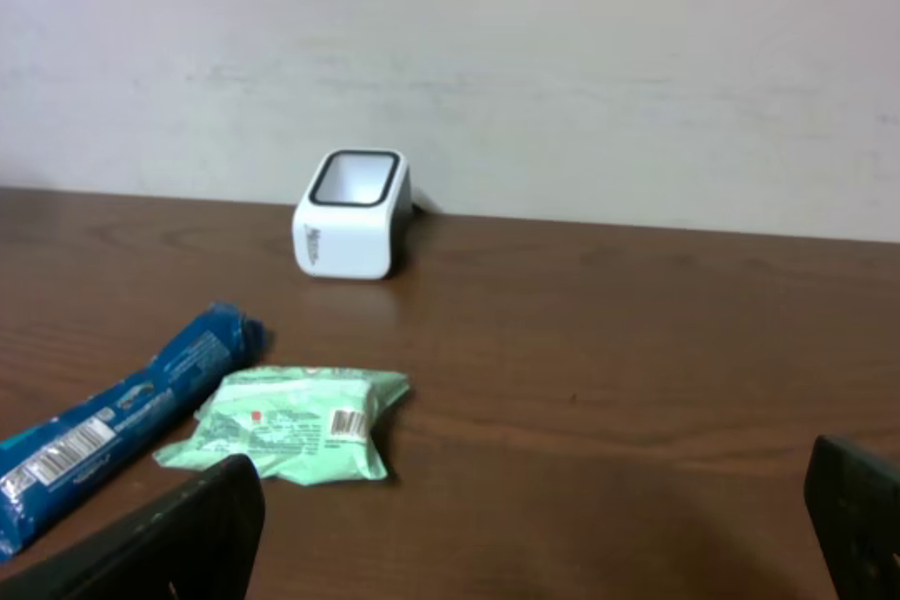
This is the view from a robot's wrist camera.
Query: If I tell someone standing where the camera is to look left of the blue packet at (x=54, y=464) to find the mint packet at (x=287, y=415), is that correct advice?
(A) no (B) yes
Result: (A) no
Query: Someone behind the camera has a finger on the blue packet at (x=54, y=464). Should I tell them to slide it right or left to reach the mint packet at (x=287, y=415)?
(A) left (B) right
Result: (B) right
